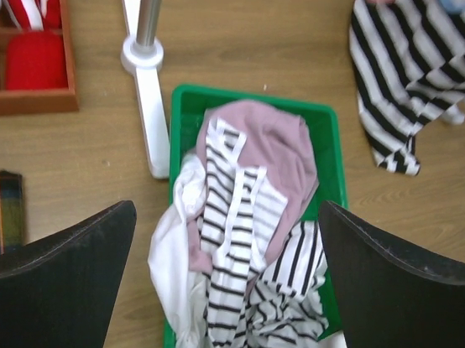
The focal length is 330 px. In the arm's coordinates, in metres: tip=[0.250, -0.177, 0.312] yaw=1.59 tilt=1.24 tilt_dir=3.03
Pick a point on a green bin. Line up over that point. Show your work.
Green bin: pixel (191, 101)
Where the gripper would land: (164, 251)
Error right in the image ≈ 0.029 m
Error up in the image ≈ 0.207 m
Image right, in the arm's axes = (cos(yaw), sin(yaw)) = (cos(1.59), sin(1.59)) = (-0.019, 1.000)
Image up, in the arm's axes = (-sin(yaw), cos(yaw)) = (-1.000, -0.019)
Move = error right × image right + error up × image up = 0.029 × (-0.019, 1.000) + 0.207 × (-1.000, -0.019) = (-0.208, 0.025) m
Goal = tip + move = (0.250, -0.177) + (-0.208, 0.025) = (0.042, -0.152) m
Distance to move = √((-0.208)² + 0.025²) = 0.209 m
Lined up already (within 0.02 m)? 0.209 ≥ 0.02, so no
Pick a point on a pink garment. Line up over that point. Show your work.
Pink garment: pixel (277, 145)
Where the gripper would land: (164, 251)
Error right in the image ≈ 0.144 m
Error up in the image ≈ 0.147 m
Image right, in the arm's axes = (cos(yaw), sin(yaw)) = (cos(1.59), sin(1.59)) = (-0.019, 1.000)
Image up, in the arm's axes = (-sin(yaw), cos(yaw)) = (-1.000, -0.019)
Move = error right × image right + error up × image up = 0.144 × (-0.019, 1.000) + 0.147 × (-1.000, -0.019) = (-0.150, 0.141) m
Goal = tip + move = (0.250, -0.177) + (-0.150, 0.141) = (0.100, -0.036) m
Distance to move = √((-0.150)² + 0.141²) = 0.206 m
Lined up already (within 0.02 m)? 0.206 ≥ 0.02, so no
